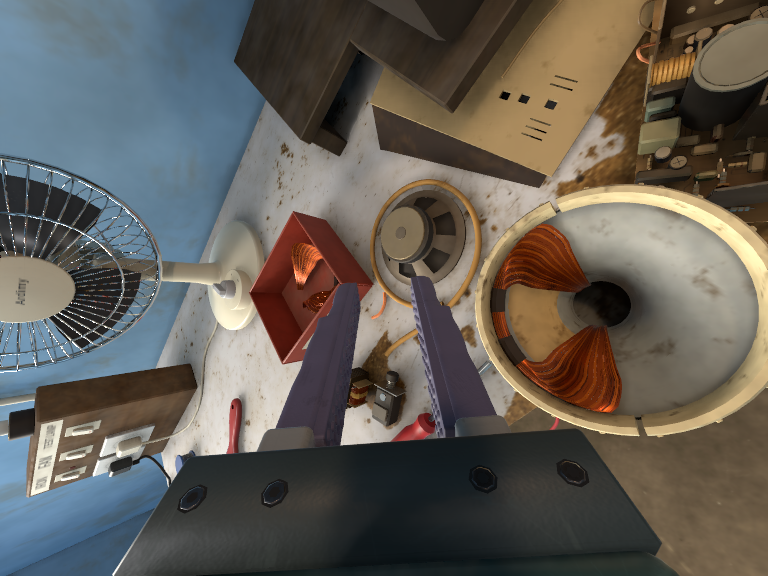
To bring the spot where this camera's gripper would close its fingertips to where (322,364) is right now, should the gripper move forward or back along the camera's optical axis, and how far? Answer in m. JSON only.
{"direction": "back", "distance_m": 0.068}

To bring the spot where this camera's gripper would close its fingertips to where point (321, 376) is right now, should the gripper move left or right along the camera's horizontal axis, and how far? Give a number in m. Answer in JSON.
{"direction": "left", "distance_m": 0.021}

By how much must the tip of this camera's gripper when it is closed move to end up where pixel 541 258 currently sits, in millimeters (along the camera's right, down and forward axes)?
(94, -21, 8)

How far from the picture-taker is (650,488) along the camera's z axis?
74.1 centimetres

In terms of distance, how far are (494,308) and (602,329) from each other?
72mm

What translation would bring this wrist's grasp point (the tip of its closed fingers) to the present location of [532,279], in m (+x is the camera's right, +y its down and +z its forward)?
(0.091, -0.008, 0.013)

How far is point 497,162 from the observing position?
261 millimetres

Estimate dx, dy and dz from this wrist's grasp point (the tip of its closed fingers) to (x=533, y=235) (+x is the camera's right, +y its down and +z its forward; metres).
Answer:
(0.086, -0.033, 0.002)

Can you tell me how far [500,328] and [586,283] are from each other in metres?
0.068

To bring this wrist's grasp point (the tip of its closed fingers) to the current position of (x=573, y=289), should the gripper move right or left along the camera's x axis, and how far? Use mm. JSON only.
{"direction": "right", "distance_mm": 123}

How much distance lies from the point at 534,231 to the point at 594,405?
0.097 meters

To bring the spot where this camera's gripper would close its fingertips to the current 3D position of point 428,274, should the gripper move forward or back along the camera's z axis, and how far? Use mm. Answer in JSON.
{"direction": "forward", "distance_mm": 134}

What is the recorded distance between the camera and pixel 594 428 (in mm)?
141

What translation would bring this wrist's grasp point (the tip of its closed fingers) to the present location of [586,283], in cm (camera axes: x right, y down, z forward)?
(13.1, -0.6, 2.2)

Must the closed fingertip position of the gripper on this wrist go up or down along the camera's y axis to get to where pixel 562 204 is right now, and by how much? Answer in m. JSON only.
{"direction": "up", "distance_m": 0.046}

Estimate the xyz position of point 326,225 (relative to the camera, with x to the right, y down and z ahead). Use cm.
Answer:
(-7.9, -8.6, 40.0)

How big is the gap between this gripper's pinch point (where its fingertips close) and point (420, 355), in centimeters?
16.6

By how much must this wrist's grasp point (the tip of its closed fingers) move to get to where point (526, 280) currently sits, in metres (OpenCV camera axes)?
(0.088, -0.007, 0.013)

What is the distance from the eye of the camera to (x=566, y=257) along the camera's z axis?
0.174 m

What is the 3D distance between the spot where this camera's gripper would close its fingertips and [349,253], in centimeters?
22.0
